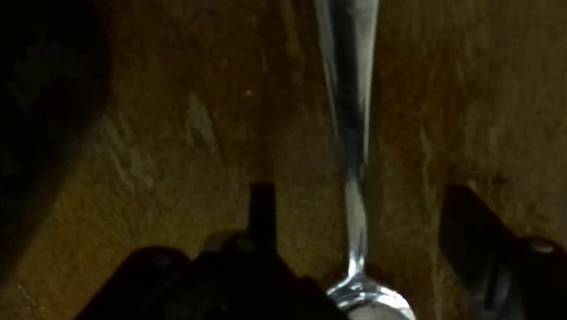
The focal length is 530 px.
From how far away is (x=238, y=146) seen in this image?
16.1cm

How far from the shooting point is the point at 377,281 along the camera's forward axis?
0.19 meters

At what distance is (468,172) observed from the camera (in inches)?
6.71

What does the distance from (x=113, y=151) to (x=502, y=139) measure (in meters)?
0.12

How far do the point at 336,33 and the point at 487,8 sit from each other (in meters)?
0.04

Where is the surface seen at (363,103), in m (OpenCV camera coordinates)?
(0.023, -0.016, 0.156)

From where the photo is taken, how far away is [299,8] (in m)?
0.14

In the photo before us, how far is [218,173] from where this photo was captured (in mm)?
165

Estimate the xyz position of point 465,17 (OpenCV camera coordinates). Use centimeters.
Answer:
(4.9, -3.9, 14.7)

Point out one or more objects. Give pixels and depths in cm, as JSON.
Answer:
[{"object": "spoon", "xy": [348, 71], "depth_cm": 15.1}]

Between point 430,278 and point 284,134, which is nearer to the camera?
point 284,134

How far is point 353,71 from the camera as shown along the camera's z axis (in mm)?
151

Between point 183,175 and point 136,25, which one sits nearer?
point 136,25

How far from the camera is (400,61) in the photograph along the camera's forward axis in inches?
5.98

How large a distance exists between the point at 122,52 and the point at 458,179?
10.9 centimetres

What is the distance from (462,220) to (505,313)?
32 millimetres

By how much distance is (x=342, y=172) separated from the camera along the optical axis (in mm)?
168
